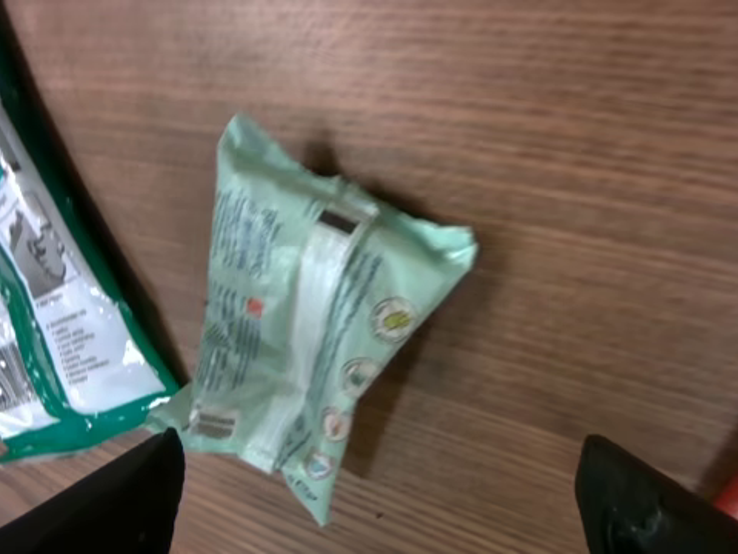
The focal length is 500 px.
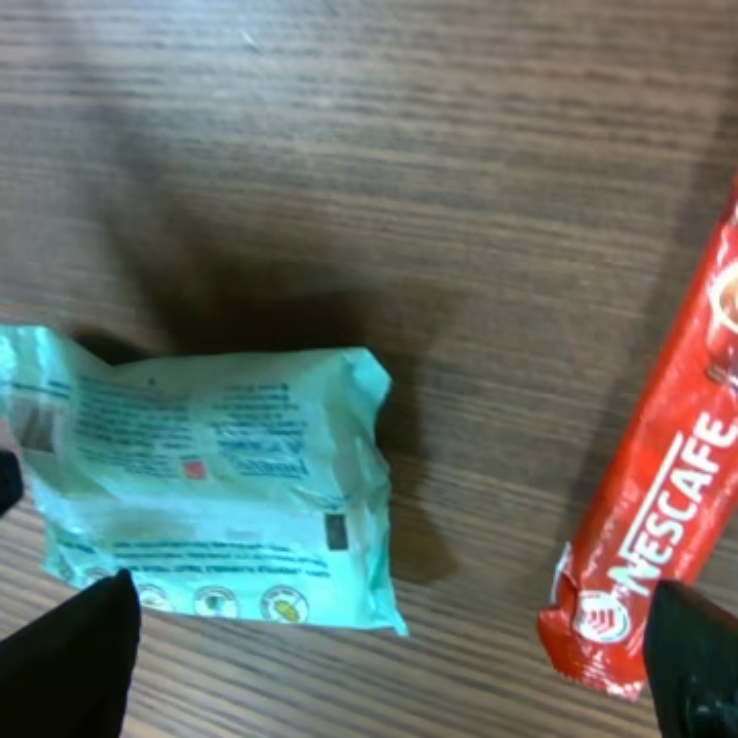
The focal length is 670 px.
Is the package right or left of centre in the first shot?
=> Left.
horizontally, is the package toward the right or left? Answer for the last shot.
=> Left.
